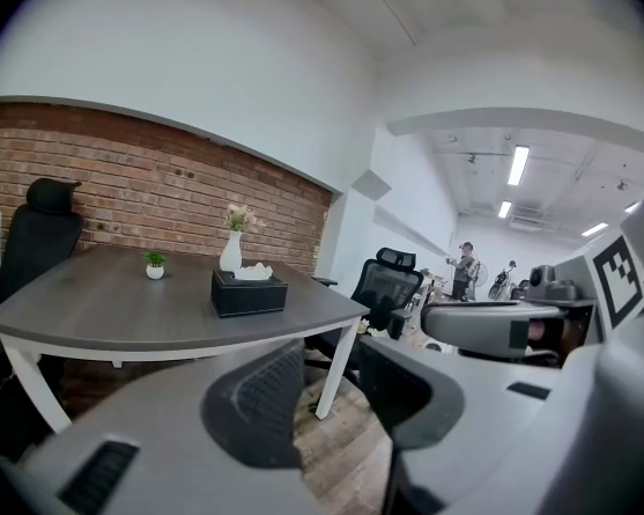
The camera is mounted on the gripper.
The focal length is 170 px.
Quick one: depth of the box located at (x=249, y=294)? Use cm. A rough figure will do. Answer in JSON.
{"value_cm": 47}
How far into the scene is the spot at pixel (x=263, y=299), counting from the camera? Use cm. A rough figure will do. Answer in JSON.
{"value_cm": 50}
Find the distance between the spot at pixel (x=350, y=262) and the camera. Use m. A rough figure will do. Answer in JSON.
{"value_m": 1.58}
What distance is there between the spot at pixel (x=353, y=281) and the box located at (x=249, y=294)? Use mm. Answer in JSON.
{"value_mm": 1309}
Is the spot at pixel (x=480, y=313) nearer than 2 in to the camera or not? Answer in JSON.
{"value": false}
